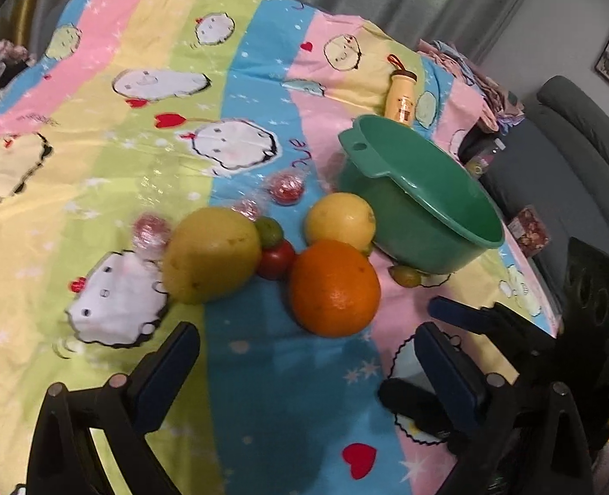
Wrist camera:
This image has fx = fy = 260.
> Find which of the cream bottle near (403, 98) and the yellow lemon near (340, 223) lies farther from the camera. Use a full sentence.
Between the cream bottle near (403, 98) and the yellow lemon near (340, 223), the one lying at greater depth is the cream bottle.
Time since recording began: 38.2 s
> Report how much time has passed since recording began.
38.2 s
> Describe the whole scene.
A cluster of fruit, including an orange and some yellow fruits, sits on a colorful striped sheet with cartoon animals and hearts, along with some reddish items in clear wrapping. A green plastic basin stands just behind the fruit, with a yellow-orange bottle beyond it. Black gripper parts show along the bottom, and a dark sofa is on the right.
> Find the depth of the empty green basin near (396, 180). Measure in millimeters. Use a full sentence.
In camera coordinates, the empty green basin near (396, 180) has a depth of 182 millimeters.
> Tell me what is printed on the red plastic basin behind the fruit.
The basin is green, with no visible print.
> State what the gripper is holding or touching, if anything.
The gripper in the foreground is open and does not appear to be holding anything.
